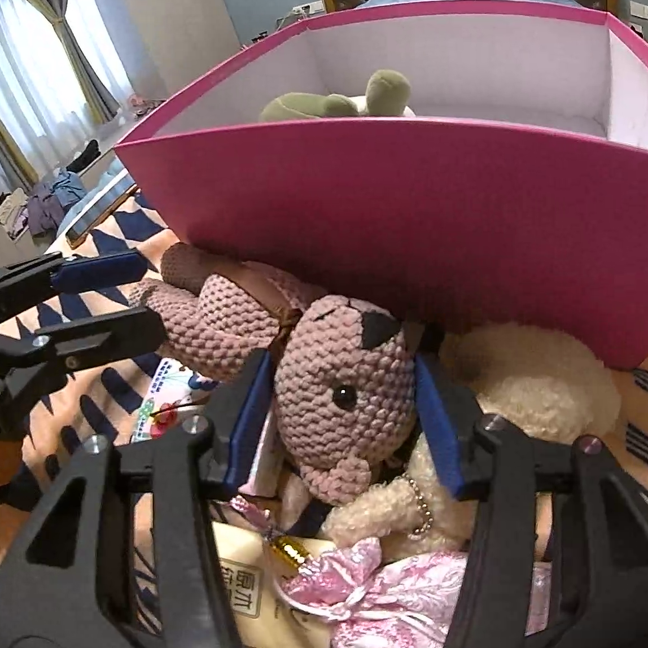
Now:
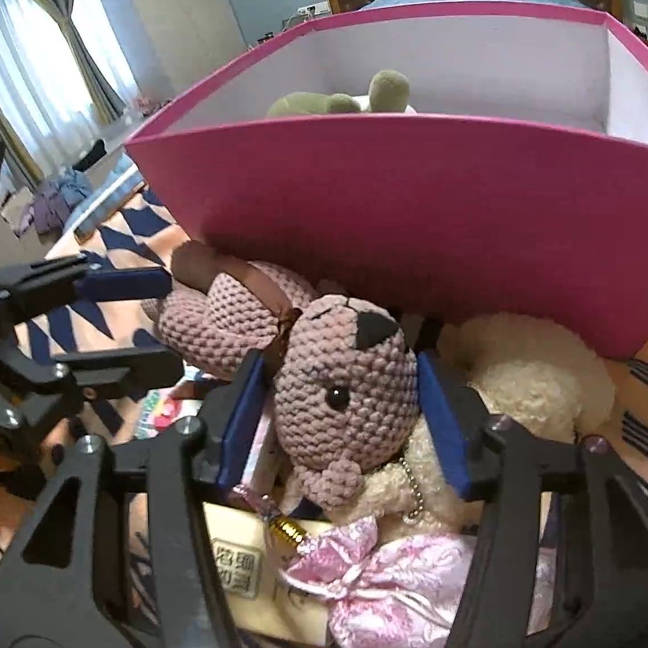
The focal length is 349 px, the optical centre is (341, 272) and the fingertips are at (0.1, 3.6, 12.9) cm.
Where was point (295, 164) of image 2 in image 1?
[286, 168]
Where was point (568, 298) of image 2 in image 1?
[575, 307]
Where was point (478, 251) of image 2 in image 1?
[482, 259]
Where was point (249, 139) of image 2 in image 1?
[242, 142]
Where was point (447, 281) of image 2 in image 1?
[449, 289]
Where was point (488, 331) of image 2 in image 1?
[497, 341]
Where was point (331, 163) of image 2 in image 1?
[324, 167]
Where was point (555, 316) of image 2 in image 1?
[563, 326]
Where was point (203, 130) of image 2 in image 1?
[196, 132]
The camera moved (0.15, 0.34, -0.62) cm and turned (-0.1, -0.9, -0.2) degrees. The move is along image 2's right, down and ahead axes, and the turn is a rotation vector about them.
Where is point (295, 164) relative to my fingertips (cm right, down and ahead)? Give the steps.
Same point in image 1: (286, 168)
Lens distortion: small
With the camera's turn undone = (286, 168) rotated by (0.1, 0.9, 0.2) degrees = (292, 167)
Parallax in x = 292 - 295 = -3 px, too small to triangulate
Estimated depth ≈ 12.3 cm
Right of the camera = (x - centre x) * depth / focal length = (295 - 341) * 12.3 / 349 = -1.6 cm
Down from the camera = (y - centre y) * depth / focal length = (164 - 272) * 12.3 / 349 = -3.8 cm
From the fingertips = (right, down, depth) - fingertips = (-1.6, -3.8, 12.3) - (0.1, 3.6, 12.9) = (-1.7, -7.4, -0.6) cm
Between the fingers? no
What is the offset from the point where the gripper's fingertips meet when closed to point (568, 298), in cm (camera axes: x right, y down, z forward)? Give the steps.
Same point in image 1: (575, 307)
Lens distortion: too large to triangulate
Estimated depth ≈ 11.0 cm
Right of the camera ≈ 8.4 cm
Down from the camera ≈ 1.0 cm
From the fingertips = (right, down, depth) - fingertips = (8.4, 1.0, 11.0) - (0.1, 3.6, 12.9) = (8.3, -2.6, -1.9) cm
Between the fingers? no
